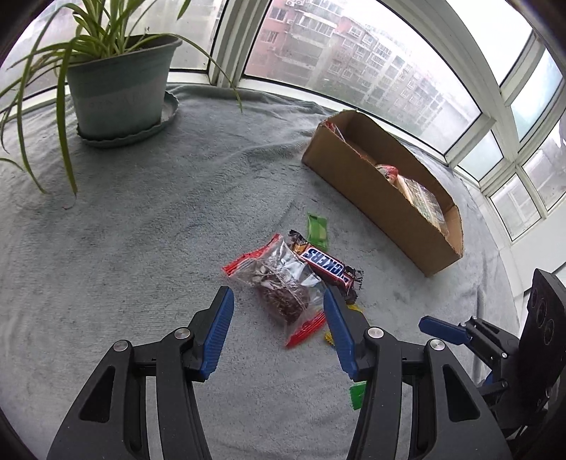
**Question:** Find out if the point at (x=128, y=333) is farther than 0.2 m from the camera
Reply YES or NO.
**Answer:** NO

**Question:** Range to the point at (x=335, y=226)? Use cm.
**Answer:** 23.4

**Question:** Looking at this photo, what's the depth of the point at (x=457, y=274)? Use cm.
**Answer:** 29.3

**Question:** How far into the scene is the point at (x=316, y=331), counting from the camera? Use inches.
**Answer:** 6.2

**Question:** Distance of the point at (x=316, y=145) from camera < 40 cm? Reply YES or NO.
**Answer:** YES

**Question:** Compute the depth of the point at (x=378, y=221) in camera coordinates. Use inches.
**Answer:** 10.0

